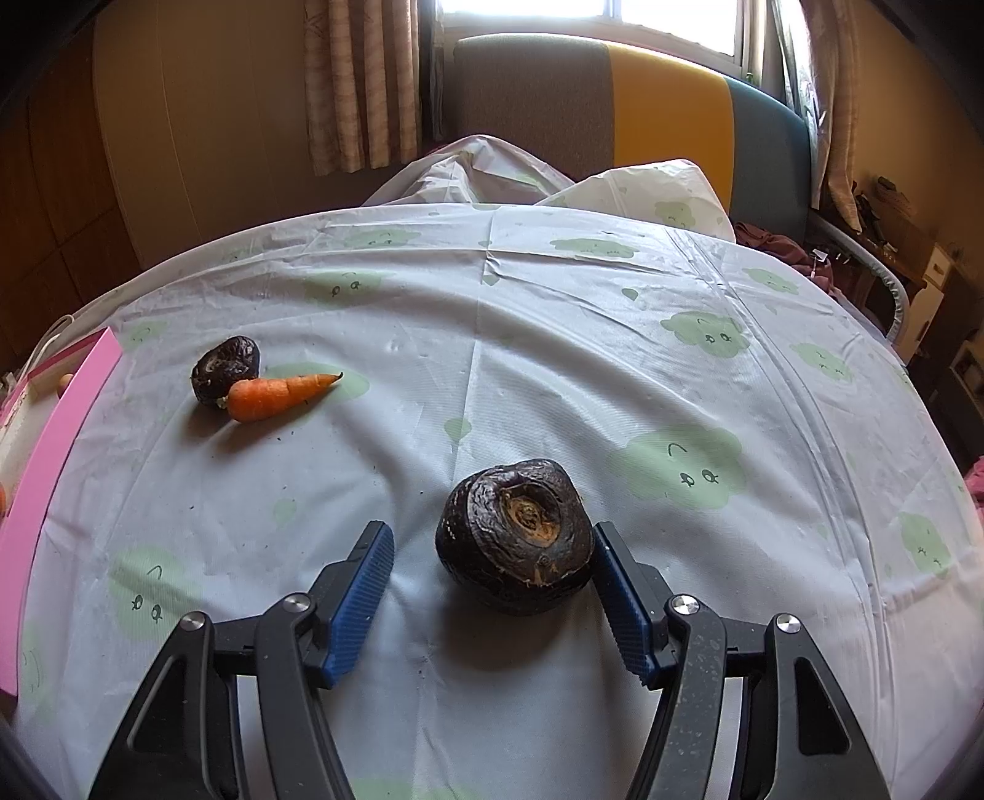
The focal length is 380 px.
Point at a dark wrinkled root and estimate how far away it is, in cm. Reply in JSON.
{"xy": [515, 536], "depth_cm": 9.7}
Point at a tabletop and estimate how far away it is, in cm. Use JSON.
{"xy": [554, 345], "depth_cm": 18.7}
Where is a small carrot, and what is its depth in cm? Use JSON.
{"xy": [277, 394], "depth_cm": 15.5}
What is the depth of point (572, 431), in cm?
15.3
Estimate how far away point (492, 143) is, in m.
0.54
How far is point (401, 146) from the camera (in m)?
0.75
